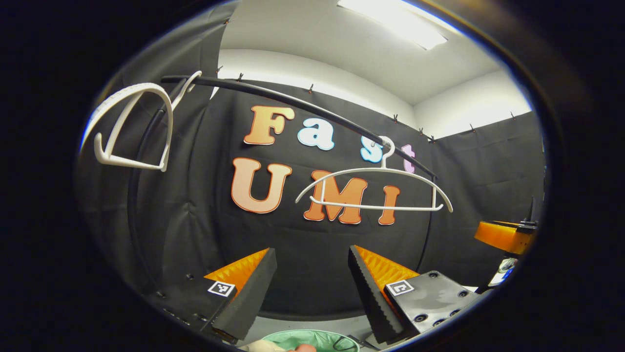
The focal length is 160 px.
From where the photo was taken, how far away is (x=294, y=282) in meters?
0.704

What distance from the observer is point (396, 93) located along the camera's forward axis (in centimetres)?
206.3

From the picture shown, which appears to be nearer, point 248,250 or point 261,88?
point 261,88

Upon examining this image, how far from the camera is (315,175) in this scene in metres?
0.884

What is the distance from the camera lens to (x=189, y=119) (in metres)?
0.670

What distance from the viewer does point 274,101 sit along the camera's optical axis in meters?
0.988

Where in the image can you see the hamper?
(312,340)

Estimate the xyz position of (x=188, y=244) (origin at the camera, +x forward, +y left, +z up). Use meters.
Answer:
(0.582, 0.687, -0.418)

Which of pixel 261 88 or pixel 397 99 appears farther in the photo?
pixel 397 99

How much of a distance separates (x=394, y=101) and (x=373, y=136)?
2.401 m

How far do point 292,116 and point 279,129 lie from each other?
0.151 m

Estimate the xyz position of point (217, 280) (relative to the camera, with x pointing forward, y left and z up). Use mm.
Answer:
(82, 78, -95)

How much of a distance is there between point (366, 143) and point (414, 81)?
1982 mm

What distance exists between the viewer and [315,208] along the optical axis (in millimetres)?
831

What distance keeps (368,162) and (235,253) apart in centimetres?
105.1

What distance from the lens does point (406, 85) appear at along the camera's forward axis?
1.784 metres

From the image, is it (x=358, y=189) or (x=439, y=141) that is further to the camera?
(x=439, y=141)

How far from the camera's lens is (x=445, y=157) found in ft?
3.709
